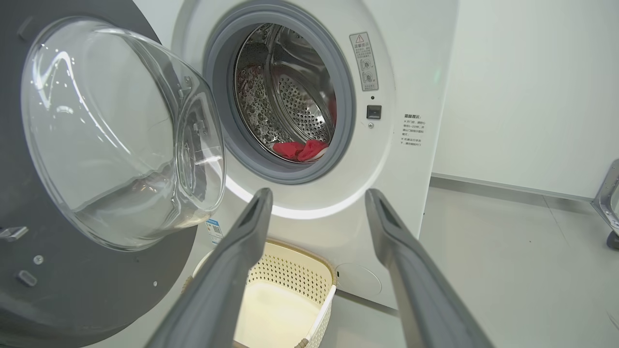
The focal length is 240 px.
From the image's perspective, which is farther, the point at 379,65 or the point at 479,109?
the point at 479,109

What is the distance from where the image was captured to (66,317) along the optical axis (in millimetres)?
186

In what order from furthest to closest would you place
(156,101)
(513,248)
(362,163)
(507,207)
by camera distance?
1. (507,207)
2. (513,248)
3. (362,163)
4. (156,101)

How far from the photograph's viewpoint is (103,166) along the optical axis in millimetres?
216

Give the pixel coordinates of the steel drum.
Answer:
(290, 96)

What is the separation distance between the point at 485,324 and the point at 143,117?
0.708 metres

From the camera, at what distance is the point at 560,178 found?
73.1 cm

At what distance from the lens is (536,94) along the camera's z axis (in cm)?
66.7

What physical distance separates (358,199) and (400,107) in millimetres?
162

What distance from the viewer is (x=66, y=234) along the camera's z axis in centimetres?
19.0

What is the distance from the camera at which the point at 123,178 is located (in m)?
0.231

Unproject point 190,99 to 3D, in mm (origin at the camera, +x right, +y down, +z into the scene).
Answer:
(-160, -125, 319)

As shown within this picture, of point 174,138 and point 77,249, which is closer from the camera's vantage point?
point 77,249

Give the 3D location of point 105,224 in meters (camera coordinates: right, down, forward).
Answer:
(-0.199, 0.033, 0.226)

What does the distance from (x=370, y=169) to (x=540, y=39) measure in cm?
69.3

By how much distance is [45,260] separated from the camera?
0.171m

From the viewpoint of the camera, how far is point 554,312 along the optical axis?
49.3 cm

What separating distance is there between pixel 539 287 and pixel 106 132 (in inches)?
34.45
